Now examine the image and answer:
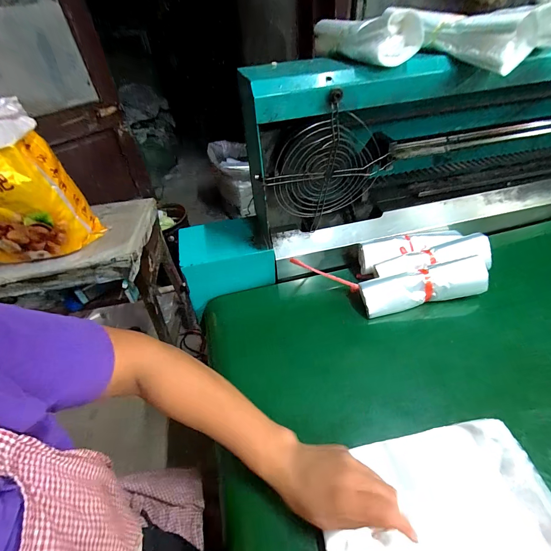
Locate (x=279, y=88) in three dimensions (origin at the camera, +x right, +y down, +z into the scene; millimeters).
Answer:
(5, -224, 361)

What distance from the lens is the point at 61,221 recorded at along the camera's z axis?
33.27 inches

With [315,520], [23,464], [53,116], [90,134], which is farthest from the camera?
[90,134]

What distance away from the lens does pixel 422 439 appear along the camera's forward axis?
35.7cm

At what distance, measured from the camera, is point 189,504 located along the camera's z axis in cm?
43.3

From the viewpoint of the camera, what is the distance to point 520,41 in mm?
354

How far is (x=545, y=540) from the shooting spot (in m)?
0.280

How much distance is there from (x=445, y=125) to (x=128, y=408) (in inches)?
44.87

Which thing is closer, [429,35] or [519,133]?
[429,35]

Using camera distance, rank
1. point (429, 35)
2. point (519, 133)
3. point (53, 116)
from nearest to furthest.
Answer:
point (429, 35) → point (519, 133) → point (53, 116)

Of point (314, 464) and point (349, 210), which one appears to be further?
point (349, 210)

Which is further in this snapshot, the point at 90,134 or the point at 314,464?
the point at 90,134

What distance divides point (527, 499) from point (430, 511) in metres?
0.092

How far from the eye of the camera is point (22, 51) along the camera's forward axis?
1112 millimetres

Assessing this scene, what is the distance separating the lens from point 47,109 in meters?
1.274

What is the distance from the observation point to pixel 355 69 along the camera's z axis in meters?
0.386

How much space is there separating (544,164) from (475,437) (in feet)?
1.996

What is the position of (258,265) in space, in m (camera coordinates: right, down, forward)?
(-0.031, -0.019, 0.554)

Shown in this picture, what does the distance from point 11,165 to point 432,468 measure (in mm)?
999

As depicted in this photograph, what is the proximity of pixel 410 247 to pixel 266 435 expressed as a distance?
16.16 inches

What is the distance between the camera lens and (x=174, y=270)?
1.324 metres

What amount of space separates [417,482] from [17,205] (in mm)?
979

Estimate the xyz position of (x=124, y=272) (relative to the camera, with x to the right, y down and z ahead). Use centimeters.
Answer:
(-45.6, -1.0, 90.6)
